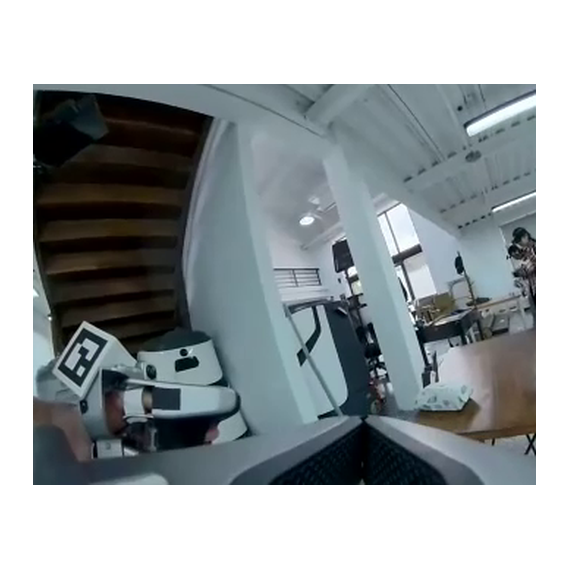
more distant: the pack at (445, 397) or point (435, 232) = Point (435, 232).
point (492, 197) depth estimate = 2.96 meters.
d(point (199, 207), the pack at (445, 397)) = 2.31 meters.
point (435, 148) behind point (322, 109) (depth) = 0.59 meters.
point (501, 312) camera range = 3.58 meters.
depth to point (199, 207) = 2.10 meters.
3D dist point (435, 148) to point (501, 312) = 4.41 meters.
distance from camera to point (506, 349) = 0.65 meters.
